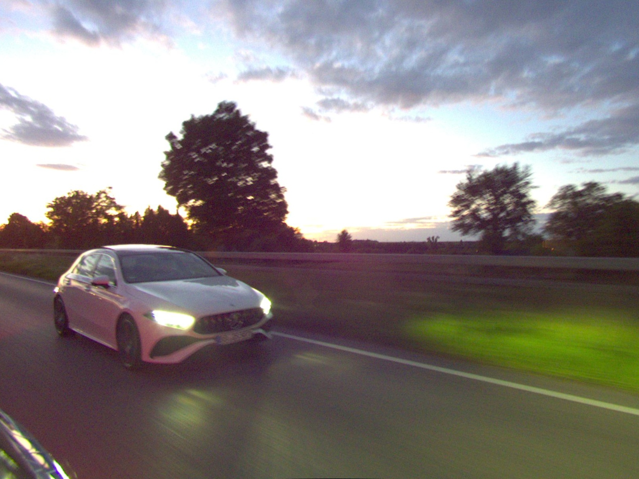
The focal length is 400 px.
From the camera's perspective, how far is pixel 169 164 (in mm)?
32458

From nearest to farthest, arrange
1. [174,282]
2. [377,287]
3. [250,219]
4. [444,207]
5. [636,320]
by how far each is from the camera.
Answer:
[636,320]
[174,282]
[377,287]
[250,219]
[444,207]

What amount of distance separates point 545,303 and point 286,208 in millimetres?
30732

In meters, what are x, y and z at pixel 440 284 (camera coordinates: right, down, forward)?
(2.25, 0.81, 7.29)

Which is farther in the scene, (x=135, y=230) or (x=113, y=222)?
(x=135, y=230)

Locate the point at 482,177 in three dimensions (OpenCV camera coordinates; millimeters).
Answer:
(24500, -9058, 58800)

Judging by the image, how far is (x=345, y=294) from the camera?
7768 mm

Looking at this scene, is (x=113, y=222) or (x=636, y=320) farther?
(x=113, y=222)

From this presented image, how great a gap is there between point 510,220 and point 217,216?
40302 mm

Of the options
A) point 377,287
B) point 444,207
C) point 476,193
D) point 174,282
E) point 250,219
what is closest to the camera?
point 174,282

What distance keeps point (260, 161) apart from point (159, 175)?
8612 mm

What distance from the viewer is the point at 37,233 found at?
79.9 meters

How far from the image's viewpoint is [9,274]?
21.2m

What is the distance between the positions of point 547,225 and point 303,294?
235 ft

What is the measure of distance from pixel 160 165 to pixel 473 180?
43.4 metres

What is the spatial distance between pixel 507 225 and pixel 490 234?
380 inches

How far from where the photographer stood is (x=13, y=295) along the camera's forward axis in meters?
12.4

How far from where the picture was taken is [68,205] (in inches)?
2637

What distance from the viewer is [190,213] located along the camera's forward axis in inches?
1425

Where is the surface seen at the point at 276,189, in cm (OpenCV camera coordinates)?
(-370, -419, 3477)

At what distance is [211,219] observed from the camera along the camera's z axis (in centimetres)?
3590

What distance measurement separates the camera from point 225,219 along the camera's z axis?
31315 mm

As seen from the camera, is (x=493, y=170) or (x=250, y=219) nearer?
(x=250, y=219)
